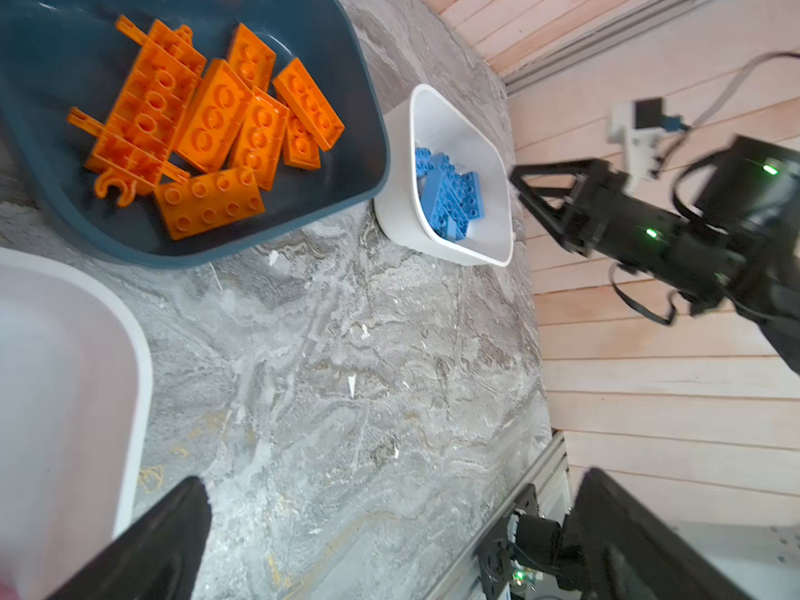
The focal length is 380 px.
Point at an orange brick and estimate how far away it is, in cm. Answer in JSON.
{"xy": [214, 200], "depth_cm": 25.0}
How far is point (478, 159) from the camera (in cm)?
54.5
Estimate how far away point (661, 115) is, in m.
0.354
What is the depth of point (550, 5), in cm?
66.2
